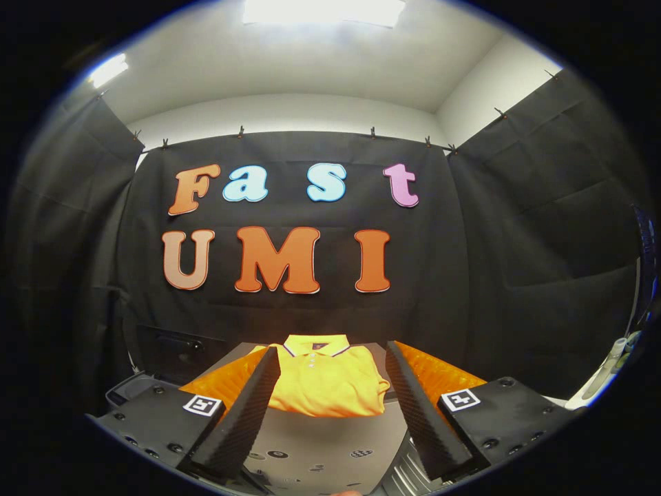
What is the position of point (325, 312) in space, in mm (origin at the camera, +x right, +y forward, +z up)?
(-23, 941, -319)

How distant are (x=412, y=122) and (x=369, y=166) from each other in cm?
108.4

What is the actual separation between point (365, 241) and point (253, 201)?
59.1 cm

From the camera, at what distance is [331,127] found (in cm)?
148.7

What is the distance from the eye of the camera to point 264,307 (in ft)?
3.022

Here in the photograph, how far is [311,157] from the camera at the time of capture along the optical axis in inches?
46.03

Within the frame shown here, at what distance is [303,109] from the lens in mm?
1498

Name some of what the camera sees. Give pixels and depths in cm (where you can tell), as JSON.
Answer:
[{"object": "folded yellow polo shirt", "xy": [326, 378], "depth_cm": 32.3}, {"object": "washing machine", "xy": [326, 440]}]

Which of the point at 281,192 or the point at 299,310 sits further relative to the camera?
the point at 281,192

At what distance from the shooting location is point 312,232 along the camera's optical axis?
3.349 ft

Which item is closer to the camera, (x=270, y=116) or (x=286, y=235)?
(x=286, y=235)

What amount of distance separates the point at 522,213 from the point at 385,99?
186.2 centimetres

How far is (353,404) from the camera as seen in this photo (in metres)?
0.254

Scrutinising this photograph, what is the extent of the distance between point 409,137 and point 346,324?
155.8cm

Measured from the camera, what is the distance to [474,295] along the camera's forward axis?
38.46 inches

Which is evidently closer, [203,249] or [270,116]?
[203,249]

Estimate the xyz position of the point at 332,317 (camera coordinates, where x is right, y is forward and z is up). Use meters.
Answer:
(0.007, 0.939, -0.344)

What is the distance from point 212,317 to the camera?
2.928ft
